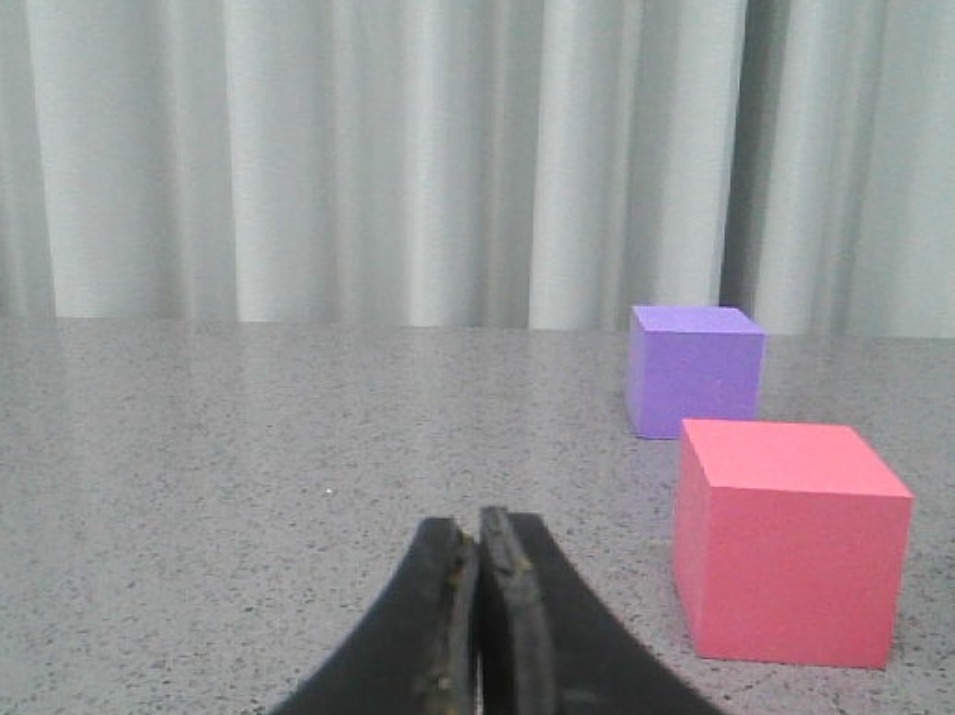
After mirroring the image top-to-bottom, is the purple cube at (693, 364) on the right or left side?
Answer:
right
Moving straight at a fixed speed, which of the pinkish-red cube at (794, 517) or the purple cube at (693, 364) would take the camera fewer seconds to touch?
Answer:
the pinkish-red cube
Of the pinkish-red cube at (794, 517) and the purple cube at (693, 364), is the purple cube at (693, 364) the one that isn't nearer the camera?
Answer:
yes
